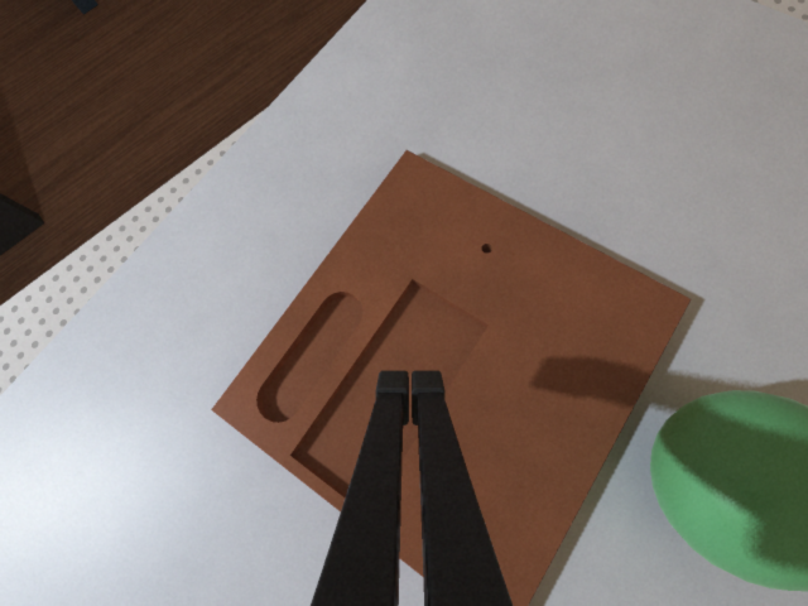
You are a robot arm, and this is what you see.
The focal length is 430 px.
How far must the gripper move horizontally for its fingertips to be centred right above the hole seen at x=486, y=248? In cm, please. ~8.3 cm
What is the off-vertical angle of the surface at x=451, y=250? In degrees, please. ~90 degrees
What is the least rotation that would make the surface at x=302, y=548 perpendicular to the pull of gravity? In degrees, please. ~0 degrees
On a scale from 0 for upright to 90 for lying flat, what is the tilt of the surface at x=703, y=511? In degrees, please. ~27 degrees
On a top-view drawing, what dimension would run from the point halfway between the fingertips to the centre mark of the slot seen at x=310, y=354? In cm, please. ~5.7 cm
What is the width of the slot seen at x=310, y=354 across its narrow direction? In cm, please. ~2.3 cm
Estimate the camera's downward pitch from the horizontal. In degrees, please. ~73 degrees
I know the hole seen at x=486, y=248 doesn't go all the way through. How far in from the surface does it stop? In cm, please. ~0.6 cm
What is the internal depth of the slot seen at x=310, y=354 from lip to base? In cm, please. ~0.7 cm
